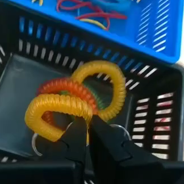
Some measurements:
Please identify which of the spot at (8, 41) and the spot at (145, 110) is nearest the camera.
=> The closer one is the spot at (8, 41).
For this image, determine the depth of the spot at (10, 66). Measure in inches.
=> It's 6.2 inches away.
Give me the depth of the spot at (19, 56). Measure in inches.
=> It's roughly 6.4 inches from the lens.
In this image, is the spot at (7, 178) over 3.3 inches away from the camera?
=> nope
